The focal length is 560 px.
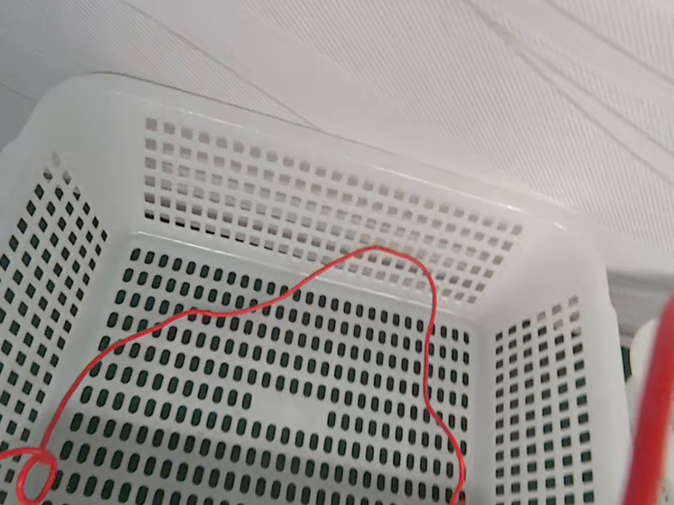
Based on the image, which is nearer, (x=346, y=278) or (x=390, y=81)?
(x=390, y=81)

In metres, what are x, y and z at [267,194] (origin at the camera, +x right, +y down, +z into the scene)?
(-0.045, -0.035, 0.372)

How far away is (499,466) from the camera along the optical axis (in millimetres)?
360

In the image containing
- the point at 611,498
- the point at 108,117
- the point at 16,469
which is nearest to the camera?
the point at 611,498

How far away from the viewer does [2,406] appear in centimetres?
29.0

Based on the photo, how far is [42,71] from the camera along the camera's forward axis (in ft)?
1.144

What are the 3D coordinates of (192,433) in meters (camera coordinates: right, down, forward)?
(-0.089, 0.105, 0.344)

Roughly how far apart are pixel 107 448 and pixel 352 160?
217mm

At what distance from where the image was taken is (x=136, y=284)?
1.255ft

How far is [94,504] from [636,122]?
0.358 meters

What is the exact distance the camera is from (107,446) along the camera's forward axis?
0.330 metres

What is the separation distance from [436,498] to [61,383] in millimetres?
244

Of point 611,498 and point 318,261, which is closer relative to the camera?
point 611,498

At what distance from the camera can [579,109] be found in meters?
0.301

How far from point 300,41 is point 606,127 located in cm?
17.2

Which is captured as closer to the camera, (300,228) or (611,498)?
(611,498)

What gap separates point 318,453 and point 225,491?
6.1 cm

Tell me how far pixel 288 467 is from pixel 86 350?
143 mm

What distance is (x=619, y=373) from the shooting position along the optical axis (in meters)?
0.314

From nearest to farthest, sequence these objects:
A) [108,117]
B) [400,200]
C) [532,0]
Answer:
[532,0] < [108,117] < [400,200]

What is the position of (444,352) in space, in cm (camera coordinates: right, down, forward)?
(8.1, 7.0, 41.3)

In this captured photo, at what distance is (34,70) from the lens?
0.350m

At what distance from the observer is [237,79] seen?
1.073ft
